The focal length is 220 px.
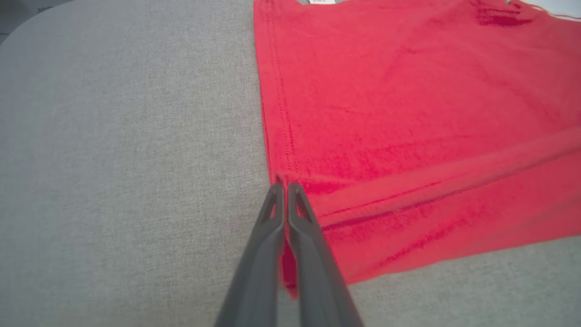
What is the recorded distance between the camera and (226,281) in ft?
0.429

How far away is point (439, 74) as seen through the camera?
7.29 inches

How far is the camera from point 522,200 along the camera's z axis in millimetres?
147

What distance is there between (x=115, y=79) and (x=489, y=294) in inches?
12.49

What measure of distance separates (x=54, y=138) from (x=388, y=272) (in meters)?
0.257

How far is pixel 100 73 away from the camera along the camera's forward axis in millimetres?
188

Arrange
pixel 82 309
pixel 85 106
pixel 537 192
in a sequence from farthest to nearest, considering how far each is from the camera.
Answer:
pixel 85 106, pixel 537 192, pixel 82 309

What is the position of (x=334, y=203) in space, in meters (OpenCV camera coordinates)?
(0.029, 0.029, 0.142)

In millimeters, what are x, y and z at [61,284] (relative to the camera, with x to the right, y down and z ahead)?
(-139, 78, 129)

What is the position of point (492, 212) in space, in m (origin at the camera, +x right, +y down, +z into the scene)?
(0.137, 0.037, 0.145)

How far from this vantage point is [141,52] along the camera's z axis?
19.7 centimetres

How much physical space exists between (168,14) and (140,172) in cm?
16.9

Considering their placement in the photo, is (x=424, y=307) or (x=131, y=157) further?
(x=131, y=157)

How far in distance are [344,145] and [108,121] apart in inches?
7.07

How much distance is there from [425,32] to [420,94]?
0.073 m

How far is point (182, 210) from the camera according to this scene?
0.144 m

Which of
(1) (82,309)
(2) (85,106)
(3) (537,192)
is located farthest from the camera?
(2) (85,106)

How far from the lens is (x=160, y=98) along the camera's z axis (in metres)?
0.176

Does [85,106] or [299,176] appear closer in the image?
[299,176]

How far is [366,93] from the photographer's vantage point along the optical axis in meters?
0.176

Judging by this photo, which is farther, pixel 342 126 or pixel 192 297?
pixel 342 126

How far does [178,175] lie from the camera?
6.00 inches

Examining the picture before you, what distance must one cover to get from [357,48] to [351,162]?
0.107 m
